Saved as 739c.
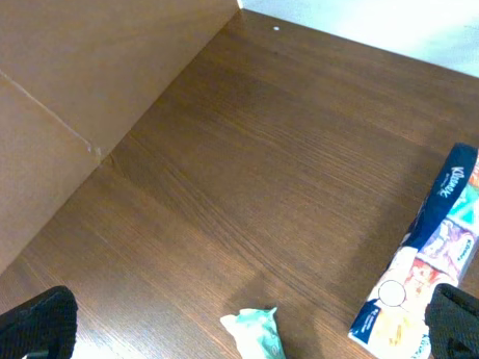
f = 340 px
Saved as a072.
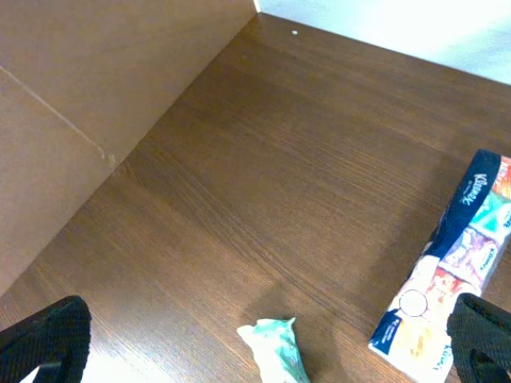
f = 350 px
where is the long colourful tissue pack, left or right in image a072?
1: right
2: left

1

